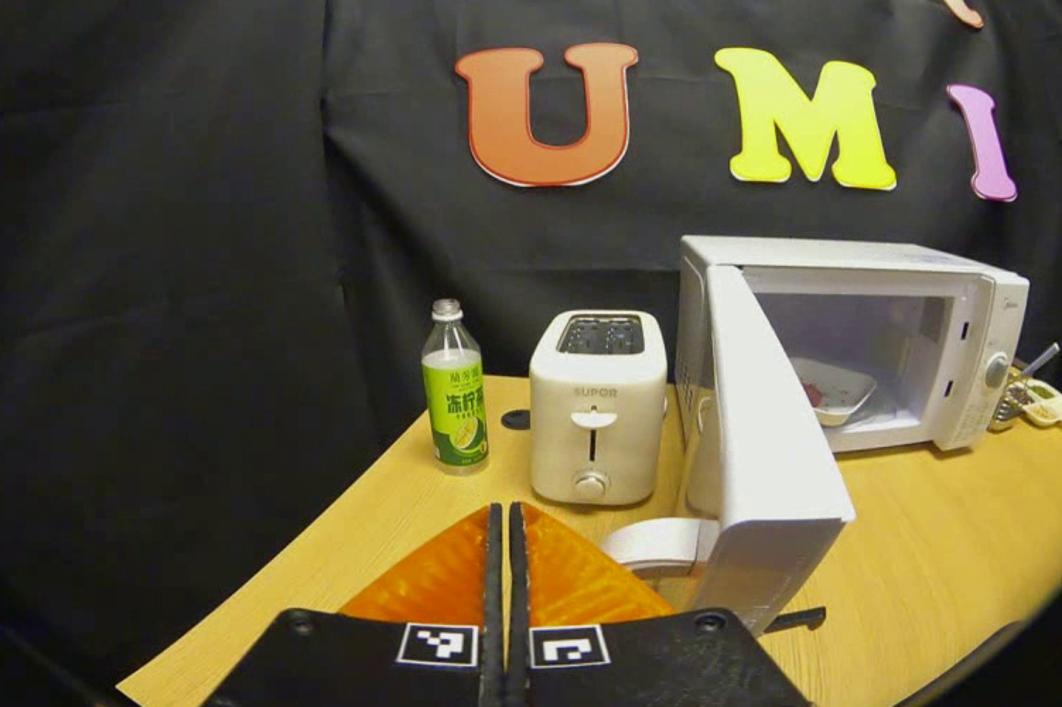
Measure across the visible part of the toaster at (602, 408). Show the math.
Physical size ≈ 11.1 cm
Edges: (529, 408), (665, 408)
Size in pixels = 665 - 529 = 136 px
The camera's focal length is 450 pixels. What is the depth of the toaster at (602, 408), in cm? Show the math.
Distance from the camera = focal length · physical size / size in pixels = 450 · 11.1 / 136 = 36.7 cm
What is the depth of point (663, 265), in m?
0.680
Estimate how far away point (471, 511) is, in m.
0.369
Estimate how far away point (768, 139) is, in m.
0.626
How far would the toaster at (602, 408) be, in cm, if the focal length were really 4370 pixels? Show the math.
Distance from the camera = focal length · physical size / size in pixels = 4370 · 11.1 / 136 = 356.7 cm
